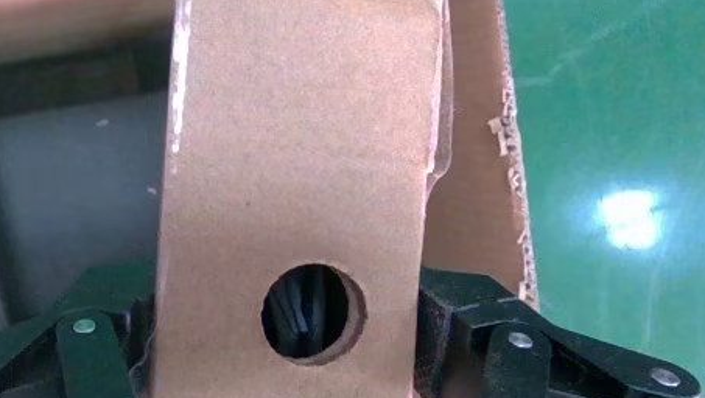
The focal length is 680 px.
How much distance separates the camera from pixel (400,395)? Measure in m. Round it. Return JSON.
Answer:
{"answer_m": 0.13}
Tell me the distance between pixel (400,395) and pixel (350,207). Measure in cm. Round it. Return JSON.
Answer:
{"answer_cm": 4}
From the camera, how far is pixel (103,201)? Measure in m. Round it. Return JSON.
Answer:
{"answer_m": 0.54}
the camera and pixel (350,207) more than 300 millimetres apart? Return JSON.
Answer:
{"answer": false}
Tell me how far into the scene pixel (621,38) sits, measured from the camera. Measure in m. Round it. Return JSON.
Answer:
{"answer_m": 0.71}
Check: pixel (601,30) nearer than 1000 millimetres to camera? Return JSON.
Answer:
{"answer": true}
